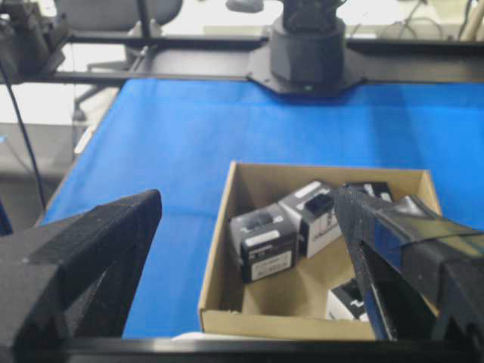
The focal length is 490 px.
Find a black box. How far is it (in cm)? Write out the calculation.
Pixel: (265, 249)
Edge pixels: (231, 253), (296, 231)
Size in pixels = √((296 − 231)² + (253 − 231)²) = 69 px
Actual size ≈ 7.0 cm
Distance from the camera = focal length × actual size ÷ size in pixels = 490 × 7.0 ÷ 69 = 49.7 cm
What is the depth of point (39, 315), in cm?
8.5
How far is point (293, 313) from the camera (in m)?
0.471
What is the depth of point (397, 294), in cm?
12.3
